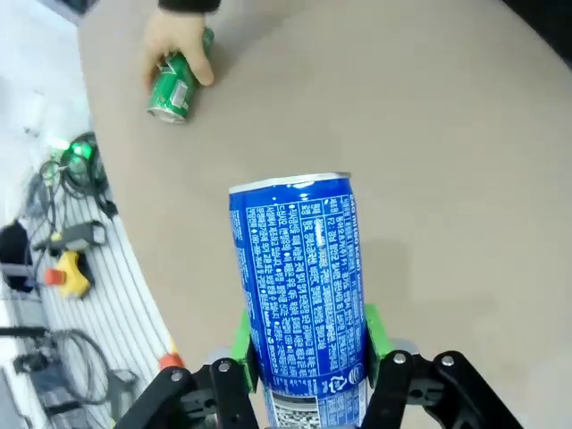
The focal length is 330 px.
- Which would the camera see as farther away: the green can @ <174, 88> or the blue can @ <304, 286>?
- the green can
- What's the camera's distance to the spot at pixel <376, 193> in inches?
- It's about 11.2 inches away.
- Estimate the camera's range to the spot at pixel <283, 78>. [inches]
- I'd say 13.3 inches.
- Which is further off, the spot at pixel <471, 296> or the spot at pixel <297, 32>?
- The spot at pixel <297, 32> is further away.
